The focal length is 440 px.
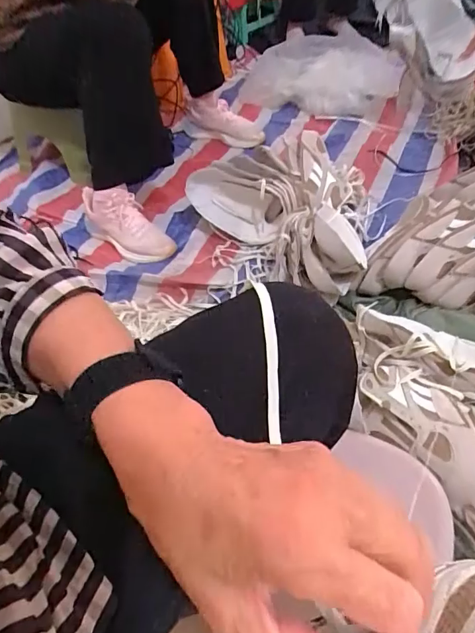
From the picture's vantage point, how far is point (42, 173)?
1.488 m

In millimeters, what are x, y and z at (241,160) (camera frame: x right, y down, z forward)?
(9, -394, 1105)

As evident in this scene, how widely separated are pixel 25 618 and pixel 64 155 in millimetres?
1370

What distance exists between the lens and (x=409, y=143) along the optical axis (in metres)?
1.288

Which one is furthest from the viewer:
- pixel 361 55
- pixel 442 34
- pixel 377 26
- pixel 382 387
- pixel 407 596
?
pixel 377 26

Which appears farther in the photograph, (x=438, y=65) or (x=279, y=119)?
(x=279, y=119)

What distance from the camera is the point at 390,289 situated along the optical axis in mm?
904

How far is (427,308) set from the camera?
2.760 feet

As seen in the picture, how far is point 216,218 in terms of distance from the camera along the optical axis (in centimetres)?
109.6

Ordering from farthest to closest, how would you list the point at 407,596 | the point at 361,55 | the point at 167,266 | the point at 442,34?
1. the point at 361,55
2. the point at 442,34
3. the point at 167,266
4. the point at 407,596

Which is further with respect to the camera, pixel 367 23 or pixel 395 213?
pixel 367 23

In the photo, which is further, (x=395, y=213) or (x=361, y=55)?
(x=361, y=55)

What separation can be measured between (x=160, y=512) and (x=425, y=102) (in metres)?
1.507

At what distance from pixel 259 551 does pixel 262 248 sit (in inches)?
35.77

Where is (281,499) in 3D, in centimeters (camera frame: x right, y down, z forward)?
(1.7, 6.9, 17.1)

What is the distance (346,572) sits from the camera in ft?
0.510

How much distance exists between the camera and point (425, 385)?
0.638 metres

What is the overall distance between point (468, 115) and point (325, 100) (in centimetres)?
48.4

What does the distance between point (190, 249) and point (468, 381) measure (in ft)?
2.238

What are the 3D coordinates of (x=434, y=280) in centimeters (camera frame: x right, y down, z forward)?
(36.1, -6.6, 81.0)

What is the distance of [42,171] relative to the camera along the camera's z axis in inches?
58.75

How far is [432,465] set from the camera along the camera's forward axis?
0.556 m

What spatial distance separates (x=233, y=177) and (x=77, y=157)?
601 millimetres
